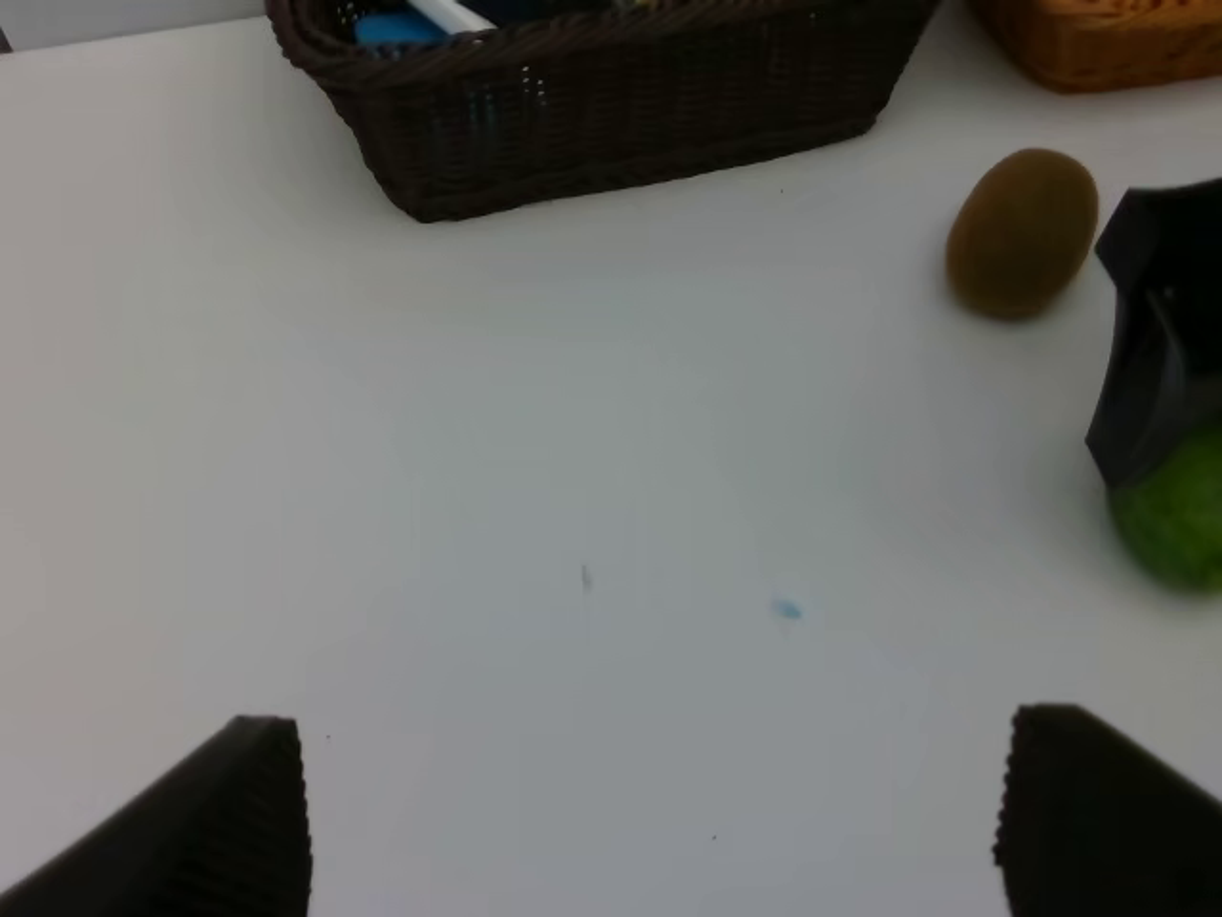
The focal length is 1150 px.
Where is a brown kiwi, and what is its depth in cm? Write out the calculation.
Pixel: (1022, 230)
Endpoints: (981, 316), (1063, 154)
Apparent span = sqrt((1063 - 981)^2 + (316 - 154)^2) = 182 px
Physical span ≈ 7.2 cm
Depth = focal length * physical span / apparent span = 1150 * 7.2 / 182 = 45.5 cm
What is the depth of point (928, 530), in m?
0.430
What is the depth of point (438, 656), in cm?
39.3
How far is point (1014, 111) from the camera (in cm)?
58.5
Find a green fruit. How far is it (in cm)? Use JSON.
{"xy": [1175, 530], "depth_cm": 38.2}
